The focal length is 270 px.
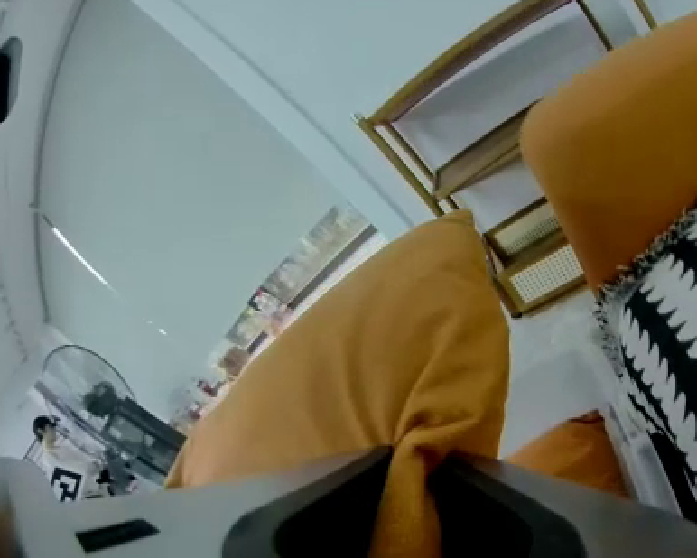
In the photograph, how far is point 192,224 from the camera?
1.332 metres

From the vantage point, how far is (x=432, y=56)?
64.7 cm

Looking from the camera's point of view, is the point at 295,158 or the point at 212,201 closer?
the point at 295,158

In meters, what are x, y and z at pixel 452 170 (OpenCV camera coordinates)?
(0.286, -0.319, 0.726)

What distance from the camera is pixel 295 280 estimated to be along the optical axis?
4.920ft

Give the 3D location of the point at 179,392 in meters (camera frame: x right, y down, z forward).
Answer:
(-1.657, 1.030, 2.383)

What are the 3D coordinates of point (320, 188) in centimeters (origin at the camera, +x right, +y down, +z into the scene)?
(-11.7, -35.9, 109.4)

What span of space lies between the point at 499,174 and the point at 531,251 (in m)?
0.295

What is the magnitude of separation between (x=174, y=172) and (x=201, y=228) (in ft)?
0.962

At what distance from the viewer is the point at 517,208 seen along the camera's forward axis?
2.585ft

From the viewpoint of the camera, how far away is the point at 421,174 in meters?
0.811

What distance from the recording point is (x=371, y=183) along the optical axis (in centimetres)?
88.6

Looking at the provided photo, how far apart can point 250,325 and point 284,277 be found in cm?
41.5

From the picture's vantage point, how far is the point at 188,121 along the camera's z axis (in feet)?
3.495

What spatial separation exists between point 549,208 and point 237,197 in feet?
4.071

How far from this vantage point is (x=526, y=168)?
71.4 centimetres

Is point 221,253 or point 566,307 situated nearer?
point 566,307

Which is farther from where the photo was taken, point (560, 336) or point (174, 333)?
point (174, 333)

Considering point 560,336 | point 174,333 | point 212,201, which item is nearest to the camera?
point 560,336

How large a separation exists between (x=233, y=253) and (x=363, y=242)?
64.5 cm

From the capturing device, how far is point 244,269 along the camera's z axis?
1.397 meters

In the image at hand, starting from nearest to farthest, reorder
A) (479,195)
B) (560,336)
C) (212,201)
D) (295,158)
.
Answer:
(560,336) < (479,195) < (295,158) < (212,201)

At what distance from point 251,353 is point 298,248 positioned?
34.36 inches
